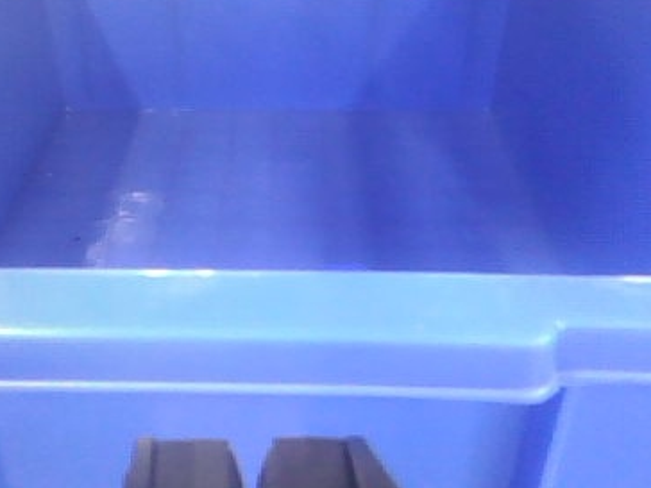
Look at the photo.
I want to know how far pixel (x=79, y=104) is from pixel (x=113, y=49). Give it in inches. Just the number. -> 1.9
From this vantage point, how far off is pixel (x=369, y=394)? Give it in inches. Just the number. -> 6.9
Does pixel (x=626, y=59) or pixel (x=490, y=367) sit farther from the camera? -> pixel (x=626, y=59)
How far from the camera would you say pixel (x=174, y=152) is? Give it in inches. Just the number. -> 22.5
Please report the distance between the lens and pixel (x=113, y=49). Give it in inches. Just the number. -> 23.7
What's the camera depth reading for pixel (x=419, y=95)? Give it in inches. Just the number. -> 24.4
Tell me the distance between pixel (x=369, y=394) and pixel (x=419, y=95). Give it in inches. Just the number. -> 18.4
